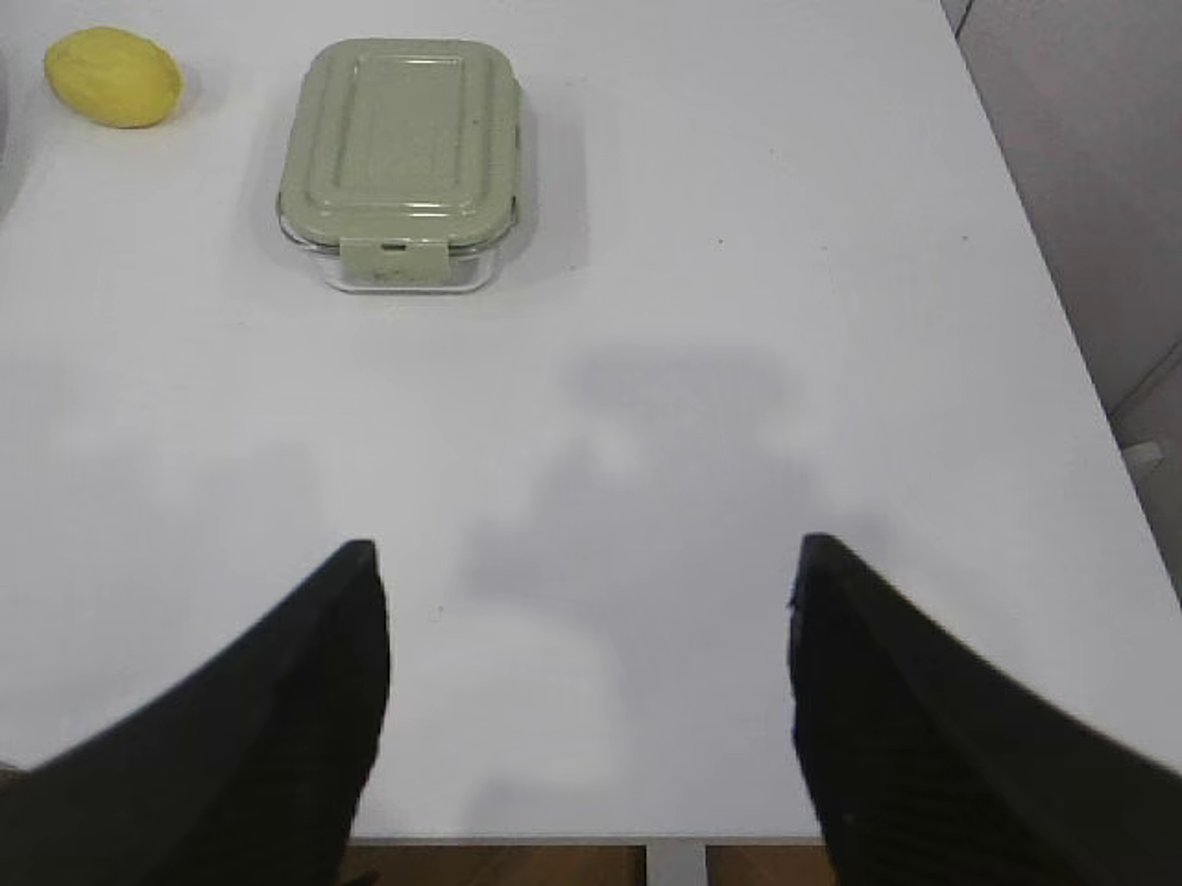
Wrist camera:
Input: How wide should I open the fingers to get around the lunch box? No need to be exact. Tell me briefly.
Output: Somewhere near 0.11 meters.
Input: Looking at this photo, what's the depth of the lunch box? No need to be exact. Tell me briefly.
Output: Its depth is about 0.42 meters.
